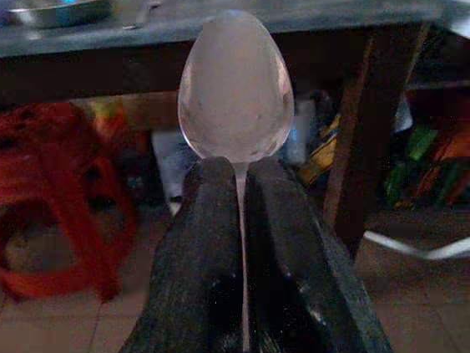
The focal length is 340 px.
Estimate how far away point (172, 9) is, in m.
0.50
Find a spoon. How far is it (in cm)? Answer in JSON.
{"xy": [235, 93], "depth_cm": 12.3}
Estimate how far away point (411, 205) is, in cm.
102.8
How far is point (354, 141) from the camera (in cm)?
53.9
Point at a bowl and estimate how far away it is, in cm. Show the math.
Position in the image: (96, 6)
Endpoints: (14, 15), (111, 1)
Size in pixels = √((111 - 14)² + (15 - 1)²) = 98 px
Real size ≈ 13.5 cm
Distance = focal length · real size / size in pixels = 340 · 13.5 / 98 = 46.8 cm
